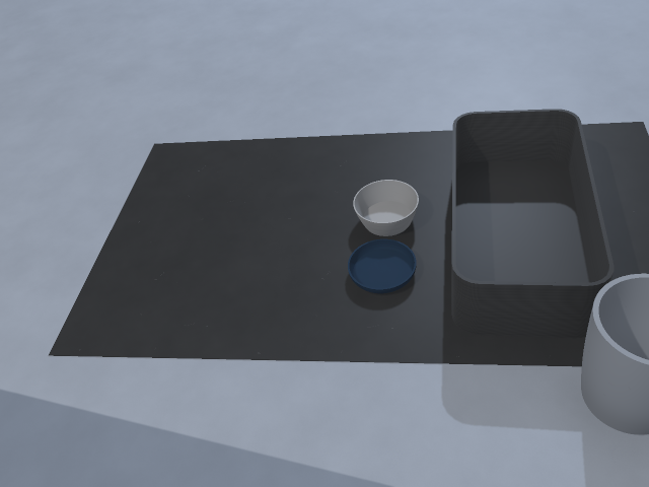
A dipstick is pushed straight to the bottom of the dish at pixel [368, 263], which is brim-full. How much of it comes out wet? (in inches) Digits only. 0.3
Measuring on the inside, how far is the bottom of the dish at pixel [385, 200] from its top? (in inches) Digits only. 0.8
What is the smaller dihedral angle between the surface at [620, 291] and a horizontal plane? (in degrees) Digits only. 90
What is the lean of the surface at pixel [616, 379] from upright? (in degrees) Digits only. 1
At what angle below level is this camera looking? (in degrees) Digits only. 44
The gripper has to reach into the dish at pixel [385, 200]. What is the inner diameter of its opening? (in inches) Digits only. 2.3
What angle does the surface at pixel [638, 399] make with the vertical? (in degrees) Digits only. 2
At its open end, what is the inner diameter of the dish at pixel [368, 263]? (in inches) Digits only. 2.3
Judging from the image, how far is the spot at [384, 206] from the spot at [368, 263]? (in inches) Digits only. 3.0
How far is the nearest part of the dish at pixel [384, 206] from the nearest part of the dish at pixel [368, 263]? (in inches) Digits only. 0.4
